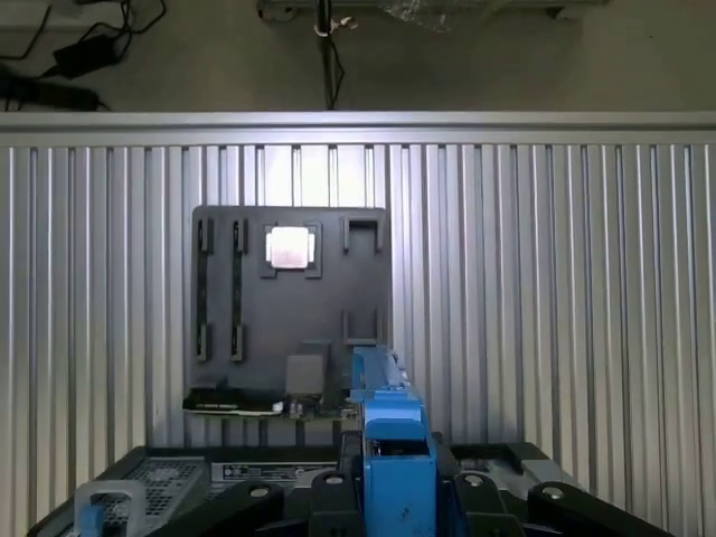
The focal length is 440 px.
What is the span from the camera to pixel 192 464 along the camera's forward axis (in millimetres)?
440

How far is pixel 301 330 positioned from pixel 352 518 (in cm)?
38.4

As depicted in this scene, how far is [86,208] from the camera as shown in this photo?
46.7 centimetres

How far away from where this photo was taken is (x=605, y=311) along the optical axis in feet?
1.586

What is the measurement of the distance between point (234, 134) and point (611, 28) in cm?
143.9

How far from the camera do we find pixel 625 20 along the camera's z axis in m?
1.377

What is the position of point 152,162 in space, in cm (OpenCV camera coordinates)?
(-22.0, -11.9, 47.0)

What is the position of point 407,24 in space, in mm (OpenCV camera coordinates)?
(156, -768, 1344)

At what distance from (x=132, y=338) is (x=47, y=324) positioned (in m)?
0.091

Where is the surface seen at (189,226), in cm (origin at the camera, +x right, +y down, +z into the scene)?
(-17.9, -5.0, 46.9)

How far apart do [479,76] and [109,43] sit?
1.119m

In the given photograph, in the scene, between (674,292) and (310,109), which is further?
(310,109)

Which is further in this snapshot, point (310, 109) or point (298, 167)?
point (310, 109)

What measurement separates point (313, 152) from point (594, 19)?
1373 mm

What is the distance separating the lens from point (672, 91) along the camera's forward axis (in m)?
1.363

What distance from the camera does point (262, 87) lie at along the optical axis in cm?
132.9

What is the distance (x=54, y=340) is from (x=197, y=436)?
0.599 feet

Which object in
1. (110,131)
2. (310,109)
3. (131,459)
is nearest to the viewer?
(131,459)

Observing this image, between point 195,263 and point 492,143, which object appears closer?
point 195,263

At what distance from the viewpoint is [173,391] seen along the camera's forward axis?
18.20 inches

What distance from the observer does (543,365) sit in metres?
0.478

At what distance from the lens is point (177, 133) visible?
0.472 m

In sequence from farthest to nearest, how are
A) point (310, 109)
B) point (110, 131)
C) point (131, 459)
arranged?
1. point (310, 109)
2. point (110, 131)
3. point (131, 459)
